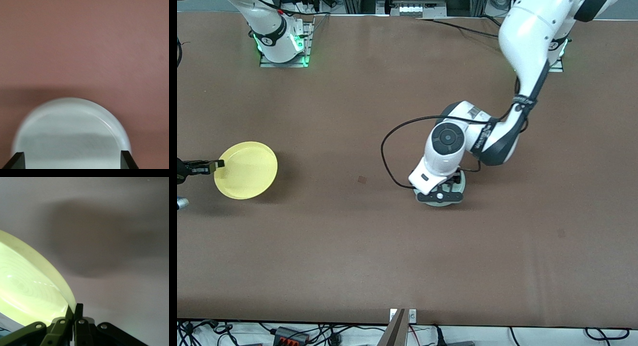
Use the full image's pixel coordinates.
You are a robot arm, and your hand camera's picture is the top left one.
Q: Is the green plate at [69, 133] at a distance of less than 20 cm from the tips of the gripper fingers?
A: yes
